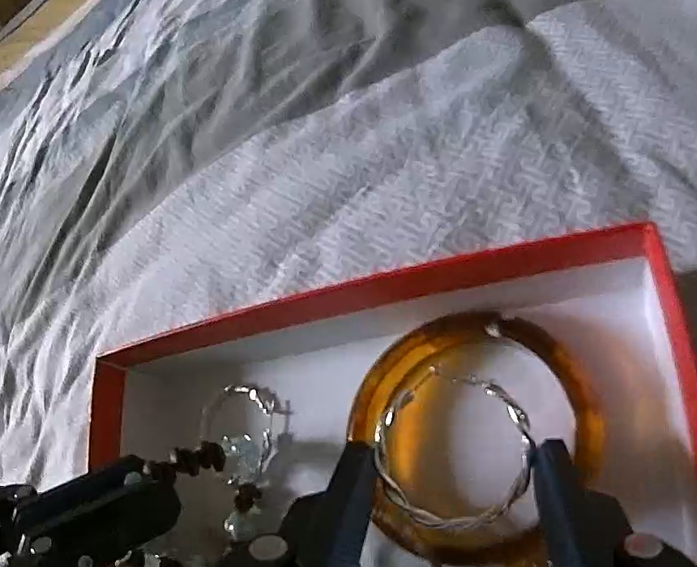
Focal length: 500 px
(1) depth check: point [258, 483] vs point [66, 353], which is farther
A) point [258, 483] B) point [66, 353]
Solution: B)
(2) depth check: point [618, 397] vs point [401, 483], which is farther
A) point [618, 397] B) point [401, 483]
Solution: B)
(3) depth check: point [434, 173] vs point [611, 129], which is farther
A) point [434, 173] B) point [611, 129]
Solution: A)
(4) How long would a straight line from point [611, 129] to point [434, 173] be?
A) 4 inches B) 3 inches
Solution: B)
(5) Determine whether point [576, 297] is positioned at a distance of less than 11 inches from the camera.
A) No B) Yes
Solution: B)
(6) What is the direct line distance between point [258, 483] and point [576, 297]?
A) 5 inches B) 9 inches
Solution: A)
